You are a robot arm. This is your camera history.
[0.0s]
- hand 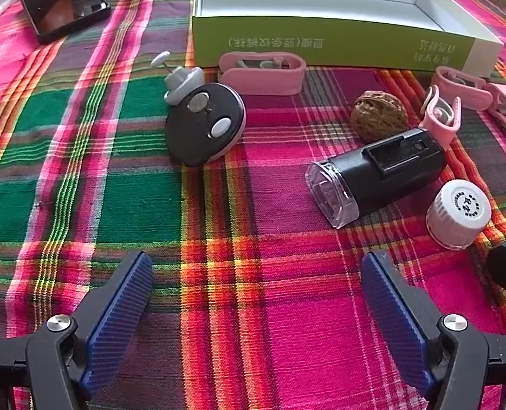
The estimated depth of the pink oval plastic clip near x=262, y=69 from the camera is 6.7 in.
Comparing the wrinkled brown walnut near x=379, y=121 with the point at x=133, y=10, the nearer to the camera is the wrinkled brown walnut near x=379, y=121.
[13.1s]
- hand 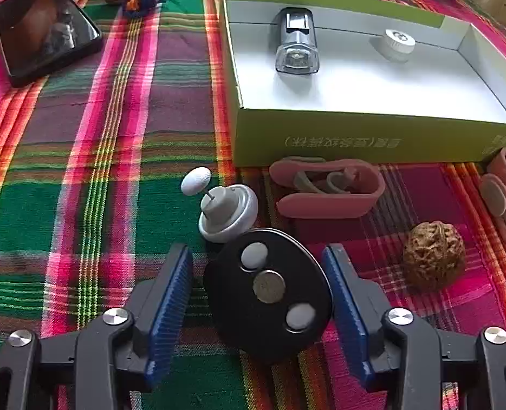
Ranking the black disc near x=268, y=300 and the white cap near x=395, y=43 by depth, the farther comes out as the white cap.
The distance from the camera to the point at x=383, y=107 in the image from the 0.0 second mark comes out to 5.8 in.
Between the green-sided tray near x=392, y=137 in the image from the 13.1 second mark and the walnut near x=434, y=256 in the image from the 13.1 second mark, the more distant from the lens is the green-sided tray.
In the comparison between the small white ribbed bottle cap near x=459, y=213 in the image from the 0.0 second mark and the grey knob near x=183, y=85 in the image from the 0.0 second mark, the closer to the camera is the small white ribbed bottle cap.
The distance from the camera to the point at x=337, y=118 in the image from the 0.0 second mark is 6.9 in.
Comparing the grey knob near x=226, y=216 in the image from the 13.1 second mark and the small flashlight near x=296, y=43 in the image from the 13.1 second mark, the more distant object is the small flashlight.
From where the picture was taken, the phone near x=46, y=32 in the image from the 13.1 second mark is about 7.5 in away.
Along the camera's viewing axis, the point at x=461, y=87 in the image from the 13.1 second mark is 8.8 in out.
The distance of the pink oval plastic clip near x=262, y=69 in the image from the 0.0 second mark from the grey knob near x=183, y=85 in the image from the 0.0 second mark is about 1.7 in.
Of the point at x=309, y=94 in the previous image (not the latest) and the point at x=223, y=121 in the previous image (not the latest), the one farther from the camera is the point at x=309, y=94 in the previous image (not the latest).
